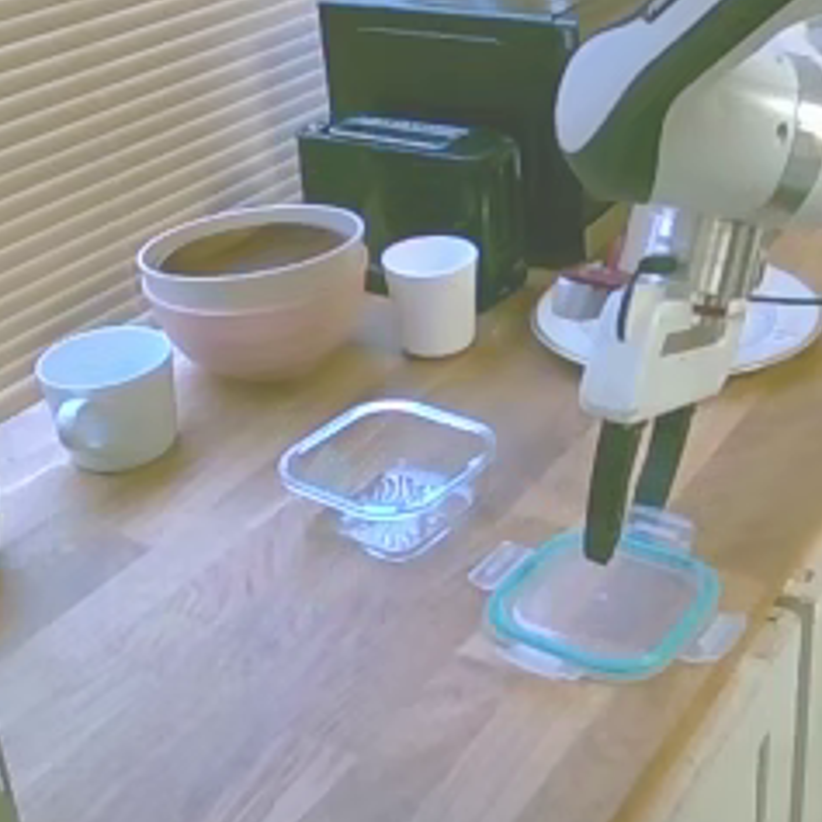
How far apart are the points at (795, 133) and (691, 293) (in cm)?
14.8
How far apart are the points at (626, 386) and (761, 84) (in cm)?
18.5
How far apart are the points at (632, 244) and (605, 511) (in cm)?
16.6
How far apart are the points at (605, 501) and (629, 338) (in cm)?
11.7
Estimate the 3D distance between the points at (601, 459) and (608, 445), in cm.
1.1
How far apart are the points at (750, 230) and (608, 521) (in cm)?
19.9
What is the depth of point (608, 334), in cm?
79.3
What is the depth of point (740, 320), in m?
0.939
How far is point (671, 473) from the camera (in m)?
0.926
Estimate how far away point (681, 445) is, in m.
0.925
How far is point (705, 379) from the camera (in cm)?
91.0
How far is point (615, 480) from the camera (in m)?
0.841
